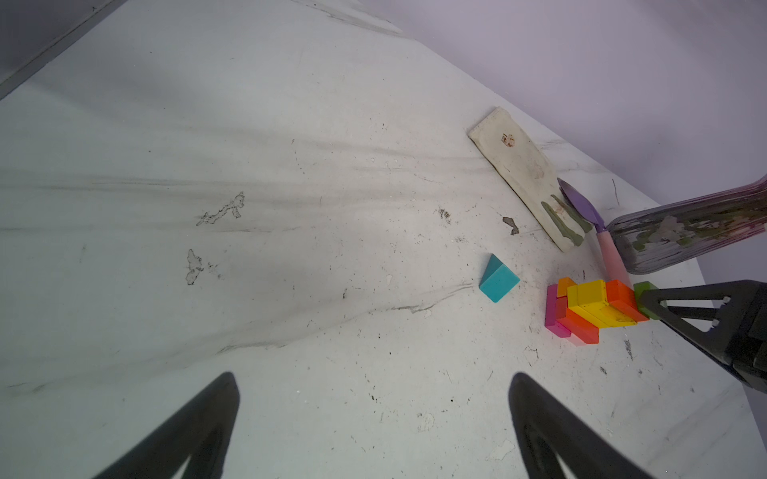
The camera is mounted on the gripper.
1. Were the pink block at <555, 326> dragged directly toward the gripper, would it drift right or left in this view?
left
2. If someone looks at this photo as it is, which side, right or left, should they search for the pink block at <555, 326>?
right
